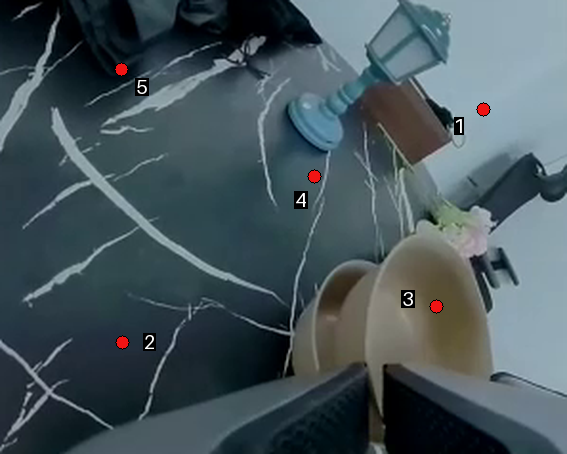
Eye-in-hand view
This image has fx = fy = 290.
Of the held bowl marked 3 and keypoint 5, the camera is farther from keypoint 5.
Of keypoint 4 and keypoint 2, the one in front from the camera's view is keypoint 2.
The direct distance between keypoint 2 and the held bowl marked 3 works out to 17.4 centimeters.
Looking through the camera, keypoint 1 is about 86.6 centimeters away.
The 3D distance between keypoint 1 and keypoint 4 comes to 100.4 centimeters.
